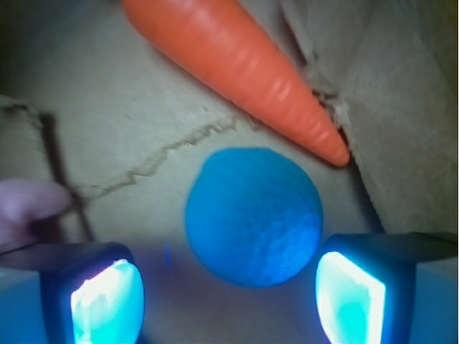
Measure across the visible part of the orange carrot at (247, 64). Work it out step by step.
Real size ≈ 2.3 cm
Edge pixels: (224, 96), (268, 37)
Size in the image = √((268 - 224)² + (96 - 37)²) = 74 px
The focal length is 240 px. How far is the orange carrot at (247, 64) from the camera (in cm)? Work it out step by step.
Distance = focal length · real size / size in the image = 240 · 2.3 / 74 = 7.5 cm
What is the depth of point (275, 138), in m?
0.092
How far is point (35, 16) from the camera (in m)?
0.088
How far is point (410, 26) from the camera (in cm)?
8.5
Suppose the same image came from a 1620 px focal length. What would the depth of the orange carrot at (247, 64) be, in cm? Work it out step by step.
Distance = focal length · real size / size in the image = 1620 · 2.3 / 74 = 50.4 cm
